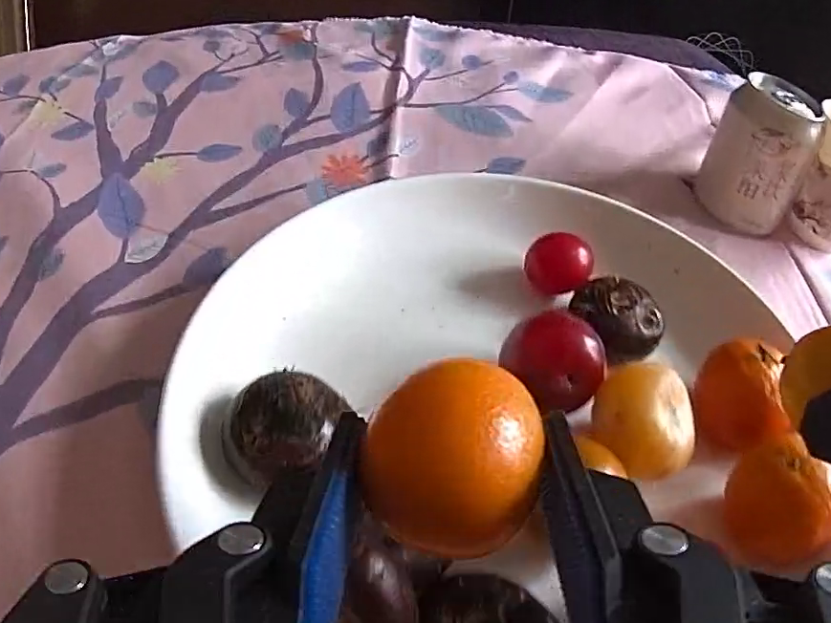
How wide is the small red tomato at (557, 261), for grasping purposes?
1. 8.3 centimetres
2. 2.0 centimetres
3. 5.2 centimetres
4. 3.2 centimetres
4. 3.2 centimetres
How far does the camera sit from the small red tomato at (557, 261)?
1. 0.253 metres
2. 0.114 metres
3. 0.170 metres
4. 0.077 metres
1. 0.253 metres
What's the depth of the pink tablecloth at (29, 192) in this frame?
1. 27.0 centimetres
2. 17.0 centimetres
1. 27.0 centimetres
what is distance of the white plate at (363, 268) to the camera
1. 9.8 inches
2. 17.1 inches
1. 9.8 inches
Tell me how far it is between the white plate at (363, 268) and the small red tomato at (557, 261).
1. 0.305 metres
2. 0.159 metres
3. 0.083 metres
3. 0.083 metres
